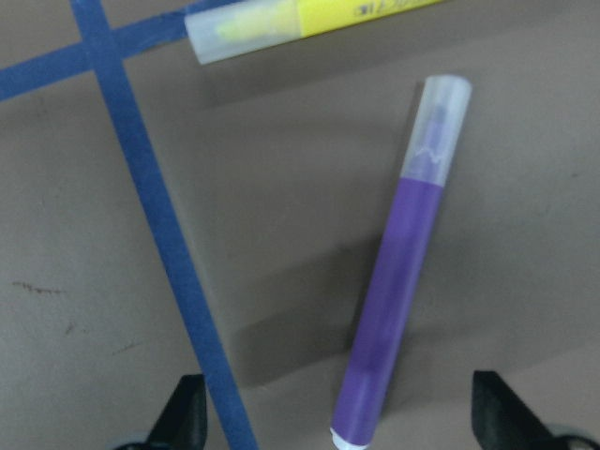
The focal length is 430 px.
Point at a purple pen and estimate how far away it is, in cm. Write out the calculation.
Pixel: (446, 93)
Edge pixels: (377, 257), (419, 268)
Size in pixels = √((419 - 377)² + (268 - 257)²) = 43 px
True size ≈ 1.5 cm
Distance from the camera = focal length × true size / size in pixels = 430 × 1.5 / 43 = 15.0 cm
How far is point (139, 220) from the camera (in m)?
0.151
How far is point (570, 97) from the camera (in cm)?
15.6
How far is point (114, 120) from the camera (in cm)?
14.8
